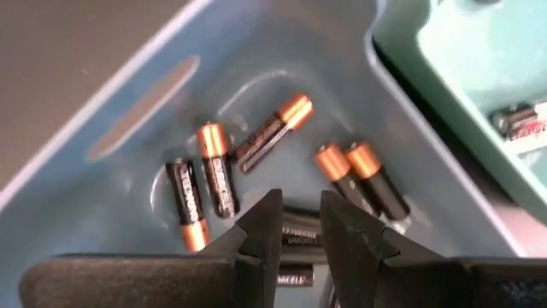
the surface at (428, 243) distance from viewpoint ... 163 mm
the surface at (361, 20) depth from viewpoint ... 82 mm
the surface at (198, 284) observed depth ... 35 mm
deeper object, the surface at (470, 32) vs the surface at (19, 243) ... The surface at (470, 32)
